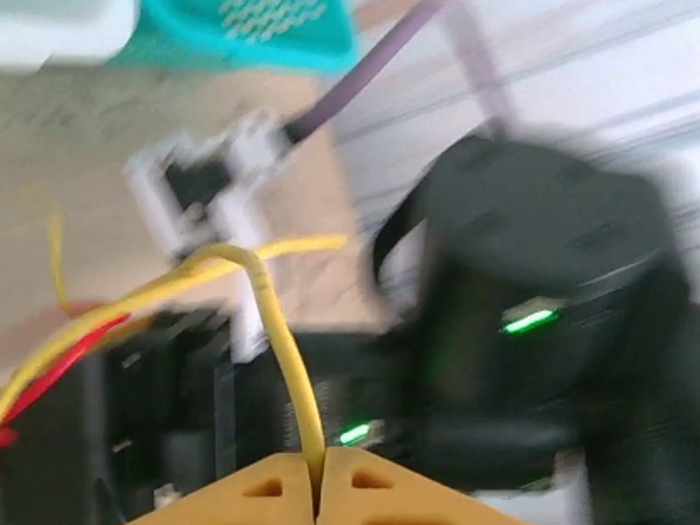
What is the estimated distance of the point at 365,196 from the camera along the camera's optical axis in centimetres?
75.7

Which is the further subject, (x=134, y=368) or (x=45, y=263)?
(x=45, y=263)

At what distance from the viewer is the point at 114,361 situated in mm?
187

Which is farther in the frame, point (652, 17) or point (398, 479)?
point (652, 17)

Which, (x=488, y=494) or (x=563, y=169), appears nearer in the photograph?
(x=563, y=169)

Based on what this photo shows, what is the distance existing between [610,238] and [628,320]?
0.92 inches

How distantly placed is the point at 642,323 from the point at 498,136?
0.208 ft

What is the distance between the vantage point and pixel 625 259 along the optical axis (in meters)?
0.157

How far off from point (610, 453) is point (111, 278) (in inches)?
10.54

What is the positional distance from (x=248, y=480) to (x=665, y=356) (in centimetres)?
13.9

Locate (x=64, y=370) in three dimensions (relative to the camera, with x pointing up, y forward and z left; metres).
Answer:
(-0.031, 0.182, 0.082)

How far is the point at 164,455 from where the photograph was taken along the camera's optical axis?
0.185 meters

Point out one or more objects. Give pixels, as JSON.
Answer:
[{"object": "yellow cable", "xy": [283, 348]}]

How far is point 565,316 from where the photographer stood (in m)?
0.155

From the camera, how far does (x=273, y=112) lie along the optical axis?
58.1 cm

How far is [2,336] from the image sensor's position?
28.8cm

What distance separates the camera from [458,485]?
0.213 m

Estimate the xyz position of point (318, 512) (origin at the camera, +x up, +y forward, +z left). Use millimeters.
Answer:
(-28, 74, 4)
